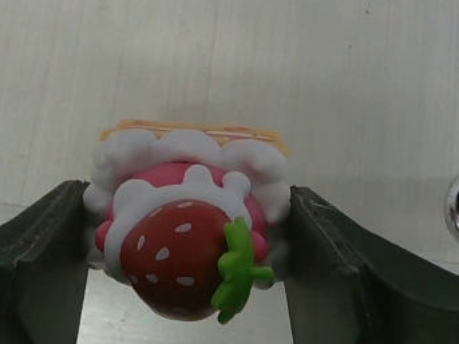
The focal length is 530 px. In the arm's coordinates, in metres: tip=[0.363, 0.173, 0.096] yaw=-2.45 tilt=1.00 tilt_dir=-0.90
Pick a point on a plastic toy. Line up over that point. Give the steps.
Plastic toy: at (186, 202)
Going straight down, the gripper lands at: (178, 174)
Error right in the image ≈ 0.001 m
Error up in the image ≈ -0.006 m
Image right, in the arm's axes = (cos(yaw), sin(yaw)) = (cos(-2.45), sin(-2.45)) = (-0.770, -0.638)
Image up, in the arm's axes = (-sin(yaw), cos(yaw)) = (0.638, -0.770)
Move = error right × image right + error up × image up = 0.001 × (-0.770, -0.638) + (-0.006) × (0.638, -0.770) = (-0.005, 0.004) m
Goal = tip + move = (0.363, 0.173) + (-0.005, 0.004) = (0.358, 0.177) m
Length of the move = √((-0.005)² + 0.004²) = 0.006 m
Already lined up (within 0.02 m)? 0.006 < 0.02, so yes
